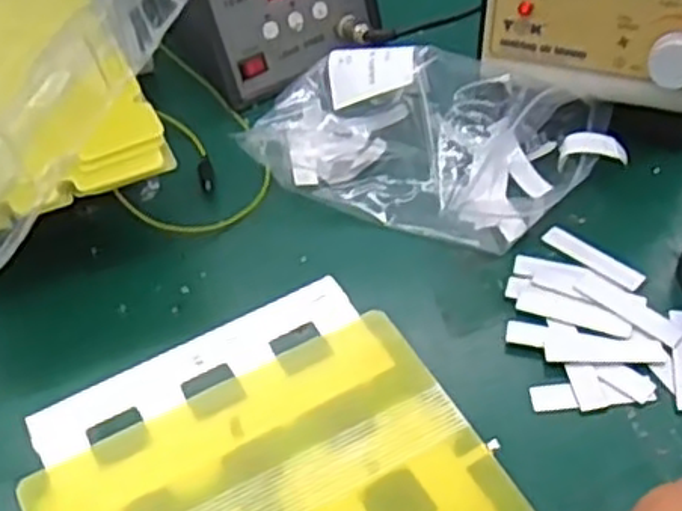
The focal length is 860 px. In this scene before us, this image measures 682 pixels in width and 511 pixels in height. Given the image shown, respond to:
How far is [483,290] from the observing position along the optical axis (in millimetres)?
492

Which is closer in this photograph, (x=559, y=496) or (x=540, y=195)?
(x=559, y=496)

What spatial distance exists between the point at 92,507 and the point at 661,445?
0.933 ft

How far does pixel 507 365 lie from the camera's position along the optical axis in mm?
457

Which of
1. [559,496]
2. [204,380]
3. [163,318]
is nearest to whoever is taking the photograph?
[204,380]

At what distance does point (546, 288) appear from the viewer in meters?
0.486

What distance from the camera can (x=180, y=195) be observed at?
56.6 cm

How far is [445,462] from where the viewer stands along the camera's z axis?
0.903 feet

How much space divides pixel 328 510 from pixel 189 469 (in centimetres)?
4.9

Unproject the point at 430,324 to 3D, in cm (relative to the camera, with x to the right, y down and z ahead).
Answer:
(5.1, 3.9, 48.2)

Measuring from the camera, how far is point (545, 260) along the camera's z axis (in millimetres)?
497

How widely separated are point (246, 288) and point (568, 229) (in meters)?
0.198

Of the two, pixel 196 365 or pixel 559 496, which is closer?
pixel 196 365

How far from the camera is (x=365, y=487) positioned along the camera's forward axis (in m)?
0.272

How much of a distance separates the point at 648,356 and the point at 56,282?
348 mm

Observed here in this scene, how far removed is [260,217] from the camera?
0.539 metres

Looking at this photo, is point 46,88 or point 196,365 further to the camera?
point 46,88

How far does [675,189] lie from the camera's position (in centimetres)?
54.4

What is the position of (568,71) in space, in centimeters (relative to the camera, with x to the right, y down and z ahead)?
(13.6, -11.0, 51.4)

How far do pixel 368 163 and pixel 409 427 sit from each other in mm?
292

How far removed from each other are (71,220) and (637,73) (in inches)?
14.06

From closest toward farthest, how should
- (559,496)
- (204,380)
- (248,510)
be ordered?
1. (248,510)
2. (204,380)
3. (559,496)

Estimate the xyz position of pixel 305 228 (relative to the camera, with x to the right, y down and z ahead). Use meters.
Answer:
(-0.022, -0.016, 0.531)
